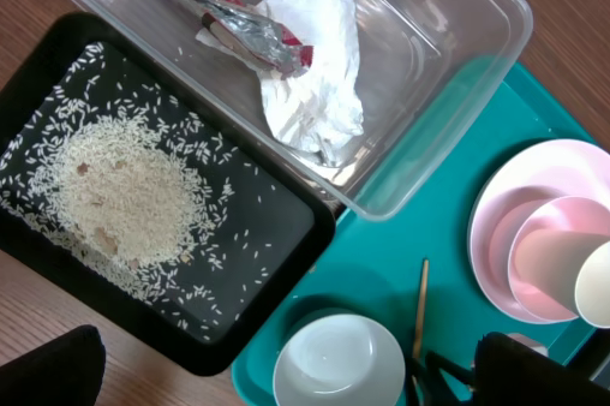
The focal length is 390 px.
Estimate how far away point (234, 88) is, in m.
0.339
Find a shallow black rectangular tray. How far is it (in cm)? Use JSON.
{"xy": [81, 29], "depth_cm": 31.5}
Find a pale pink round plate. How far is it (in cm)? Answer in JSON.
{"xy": [563, 167], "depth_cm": 38.7}
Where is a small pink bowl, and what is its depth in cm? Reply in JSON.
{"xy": [569, 214], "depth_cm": 36.4}
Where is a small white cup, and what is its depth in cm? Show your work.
Position in the image: (340, 366)
Endpoints: (275, 369), (404, 369)
Span in the image = 404 - 275 = 129 px
Real span ≈ 11.8 cm
Distance from the camera = focal length × real span / span in the image = 390 × 11.8 / 129 = 35.7 cm
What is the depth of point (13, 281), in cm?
33.8
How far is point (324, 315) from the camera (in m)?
0.358
